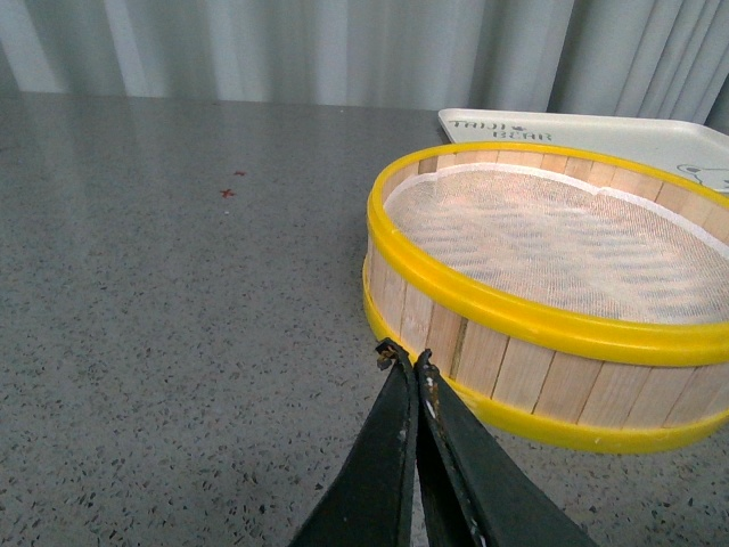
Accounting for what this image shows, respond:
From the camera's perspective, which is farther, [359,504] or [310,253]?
[310,253]

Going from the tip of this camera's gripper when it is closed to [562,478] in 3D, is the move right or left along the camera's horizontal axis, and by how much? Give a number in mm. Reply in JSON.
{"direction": "right", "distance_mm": 72}

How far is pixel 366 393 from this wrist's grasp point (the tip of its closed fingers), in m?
0.119

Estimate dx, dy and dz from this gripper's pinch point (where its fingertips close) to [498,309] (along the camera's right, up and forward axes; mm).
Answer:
(43, 10, 73)

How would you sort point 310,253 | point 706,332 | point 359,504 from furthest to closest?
point 310,253, point 706,332, point 359,504

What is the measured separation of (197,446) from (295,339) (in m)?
0.076

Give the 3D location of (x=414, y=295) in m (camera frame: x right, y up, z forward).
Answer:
(0.023, -0.007, 0.205)

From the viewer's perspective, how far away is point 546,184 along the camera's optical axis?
34.0 cm

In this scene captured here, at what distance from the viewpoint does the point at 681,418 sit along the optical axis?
7.37 inches

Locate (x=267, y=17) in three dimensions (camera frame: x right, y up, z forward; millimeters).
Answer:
(-134, 365, 628)

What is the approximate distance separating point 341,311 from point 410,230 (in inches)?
2.72

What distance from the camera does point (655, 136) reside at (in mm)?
621

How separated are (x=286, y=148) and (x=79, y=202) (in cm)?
21.9

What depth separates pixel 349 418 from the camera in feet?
0.666

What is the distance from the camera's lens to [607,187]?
0.325 metres

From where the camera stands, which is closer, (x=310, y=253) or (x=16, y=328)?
(x=16, y=328)

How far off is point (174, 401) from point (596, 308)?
0.210m

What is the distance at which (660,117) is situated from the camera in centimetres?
69.3

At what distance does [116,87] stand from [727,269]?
2.502 feet

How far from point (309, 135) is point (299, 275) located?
31.5 cm

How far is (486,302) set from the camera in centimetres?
17.6

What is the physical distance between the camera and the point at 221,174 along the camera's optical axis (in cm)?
43.4

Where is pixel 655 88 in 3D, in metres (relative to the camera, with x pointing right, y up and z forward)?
(0.435, 0.285, 0.670)

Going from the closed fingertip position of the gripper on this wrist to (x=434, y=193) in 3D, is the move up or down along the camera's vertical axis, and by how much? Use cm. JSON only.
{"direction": "up", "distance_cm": 8.3}

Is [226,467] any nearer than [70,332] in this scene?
Yes

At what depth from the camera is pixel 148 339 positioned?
0.786 feet

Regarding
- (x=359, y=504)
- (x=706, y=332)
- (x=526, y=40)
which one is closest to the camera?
(x=359, y=504)
